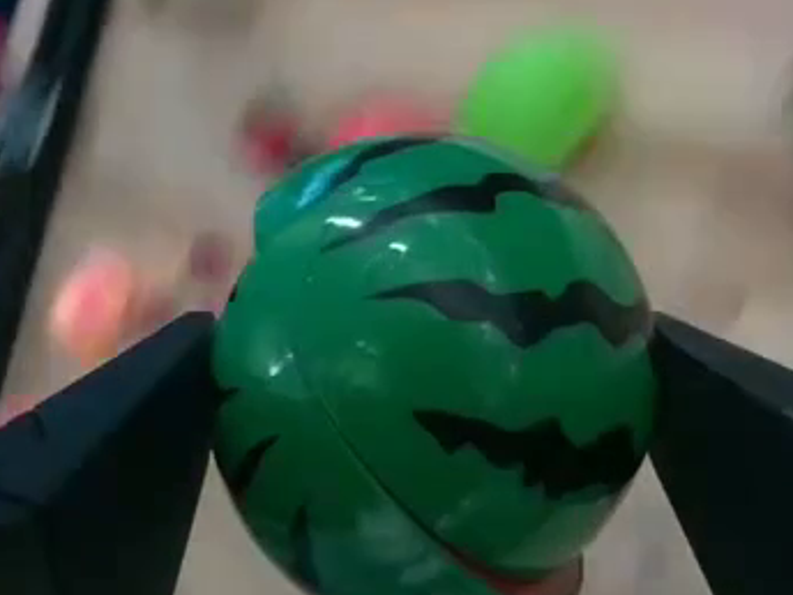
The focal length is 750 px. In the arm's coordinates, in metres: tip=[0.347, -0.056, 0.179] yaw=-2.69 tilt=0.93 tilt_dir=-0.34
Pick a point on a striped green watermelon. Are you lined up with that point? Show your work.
Striped green watermelon: pixel (432, 409)
Going straight down, the gripper lands at: (444, 345)
Error right in the image ≈ 0.016 m
Error up in the image ≈ -0.009 m
Image right, in the arm's axes = (cos(yaw), sin(yaw)) = (cos(-2.69), sin(-2.69)) = (-0.900, -0.436)
Image up, in the arm's axes = (-sin(yaw), cos(yaw)) = (0.436, -0.900)
Move = error right × image right + error up × image up = 0.016 × (-0.900, -0.436) + (-0.009) × (0.436, -0.900) = (-0.018, 0.001) m
New position = tip + move = (0.347, -0.056) + (-0.018, 0.001) = (0.329, -0.055) m
Distance to move = √((-0.018)² + 0.001²) = 0.018 m
Lined up (within 0.02 m)? 0.018 < 0.02, so yes
